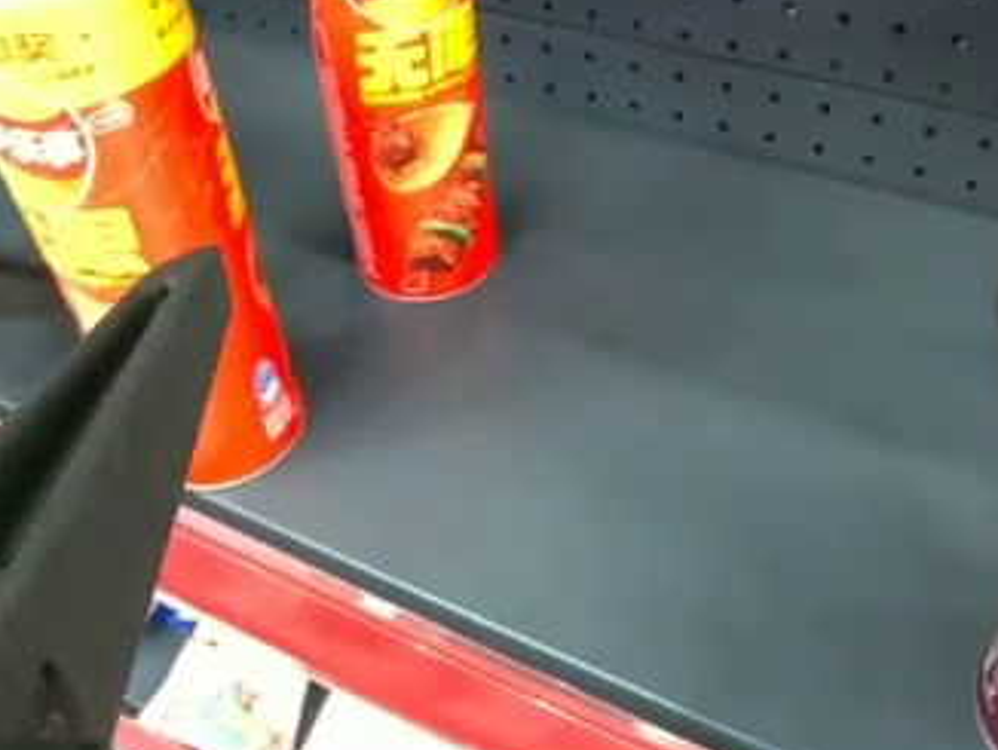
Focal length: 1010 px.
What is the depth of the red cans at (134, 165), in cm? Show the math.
True size ≈ 6.2 cm
Edge pixels: (26, 225), (223, 118)
Apparent size = √((223 - 26)² + (225 - 118)²) = 224 px
Distance from the camera = focal length × true size / apparent size = 1010 × 6.2 / 224 = 28.0 cm
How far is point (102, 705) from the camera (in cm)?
8.9
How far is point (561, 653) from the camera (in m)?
0.330
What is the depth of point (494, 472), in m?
0.385
